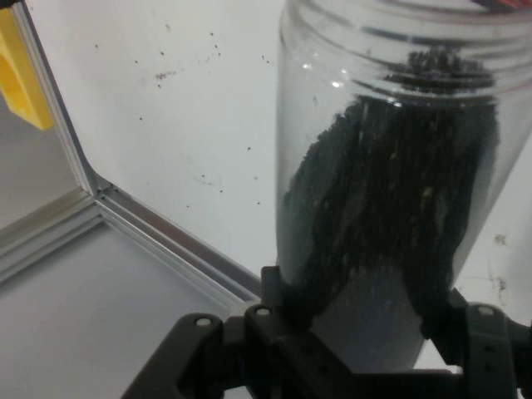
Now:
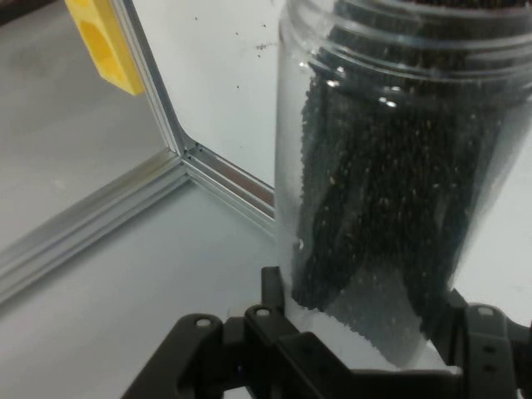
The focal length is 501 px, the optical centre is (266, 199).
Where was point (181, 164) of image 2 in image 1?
[94, 204]
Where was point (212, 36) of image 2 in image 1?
[113, 64]
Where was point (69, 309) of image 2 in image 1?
out of view
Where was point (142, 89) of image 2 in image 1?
[51, 123]
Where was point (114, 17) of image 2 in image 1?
[22, 48]
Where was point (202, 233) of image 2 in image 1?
[112, 279]
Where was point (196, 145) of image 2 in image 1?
[110, 185]
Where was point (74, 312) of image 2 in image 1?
out of view
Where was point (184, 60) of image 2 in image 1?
[87, 91]
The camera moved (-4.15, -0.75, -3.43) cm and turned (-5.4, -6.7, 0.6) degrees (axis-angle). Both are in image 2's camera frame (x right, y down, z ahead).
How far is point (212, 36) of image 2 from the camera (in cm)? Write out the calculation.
Same point in image 1: (113, 64)
Lens distortion: small
Without the rotation = (113, 64) rotated by (5.4, 6.7, -0.6) degrees = (170, 18)
Disparity in x = 170 - 212 = -42 px
Pixels from centre = 170 - 266 = -96 px
Depth = (focal length × move right - pixels from centre × move ahead) / disparity = (501 × (-4.15) - (-96) × (-3.43)) / (-42) = (-2079.15 - 329.28) / (-42) = -2408.43 / (-42) = 57.3 cm
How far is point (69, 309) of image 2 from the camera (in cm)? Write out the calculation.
Same point in image 1: out of view, so can't triangulate
Estimated depth ≈ 85.0 cm
